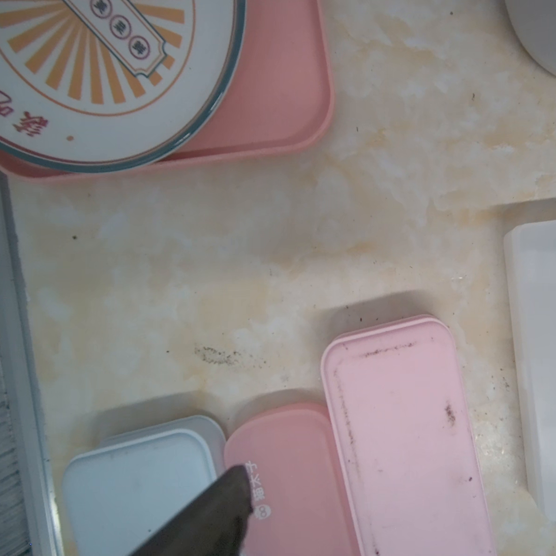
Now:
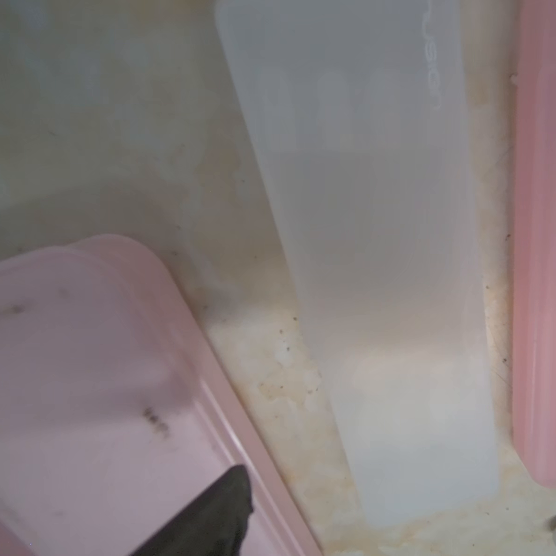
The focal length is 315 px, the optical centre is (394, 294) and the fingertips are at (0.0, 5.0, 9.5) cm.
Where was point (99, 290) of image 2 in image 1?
[443, 339]
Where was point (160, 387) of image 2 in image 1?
[456, 395]
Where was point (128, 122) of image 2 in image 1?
[444, 264]
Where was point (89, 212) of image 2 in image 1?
[414, 303]
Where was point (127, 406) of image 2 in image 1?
[439, 403]
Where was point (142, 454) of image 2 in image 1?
[437, 435]
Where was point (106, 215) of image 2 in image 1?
[422, 305]
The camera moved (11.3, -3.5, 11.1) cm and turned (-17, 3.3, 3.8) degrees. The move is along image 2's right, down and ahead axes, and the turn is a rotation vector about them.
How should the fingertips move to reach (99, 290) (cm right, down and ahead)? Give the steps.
In image 1: (443, 339)
Lens distortion: small
With the camera's turn undone = (443, 339) rotated by (17, -3.3, -3.8) degrees = (424, 242)
Disparity in x = 424 − 99 = 325 px
Pixels from centre = 424 − 394 = 30 px
Depth = (focal length × move right − pixels from centre × move ahead) / disparity = (315 × 11.3 − 30 × 11.1) / 325 = (3559.5 − 333) / 325 = 3226.5 / 325 = 9.9 cm
Right of the camera = (x − centre x) × depth / focal length = (99 − 394) × 9.9 / 315 = -9.3 cm
Down from the camera = (y − centre y) × depth / focal length = (290 − 294) × 9.9 / 315 = -0.1 cm
From the fingertips = (right, down, depth) − fingertips = (-9.3, -0.1, 9.9) − (0.0, 5.0, 9.5) = (-9.3, -5.1, 0.4) cm
Between the fingers? no
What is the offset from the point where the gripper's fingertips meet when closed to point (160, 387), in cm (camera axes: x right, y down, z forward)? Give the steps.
In image 1: (456, 395)
Lens distortion: small
With the camera's turn undone = (456, 395) rotated by (17, -3.3, -3.8) degrees = (438, 294)
Disparity in x = 438 − 160 = 278 px
Pixels from centre = 438 − 394 = 44 px
Depth = (focal length × move right − pixels from centre × move ahead) / disparity = (315 × 11.3 − 44 × 11.1) / 278 = (3559.5 − 488.4) / 278 = 3071.1 / 278 = 11.0 cm
Right of the camera ≈ -8.2 cm
Down from the camera ≈ 3.0 cm
From the fingertips = (right, down, depth) − fingertips = (-8.2, 3.0, 11.0) − (0.0, 5.0, 9.5) = (-8.2, -2.0, 1.5) cm
Between the fingers? no
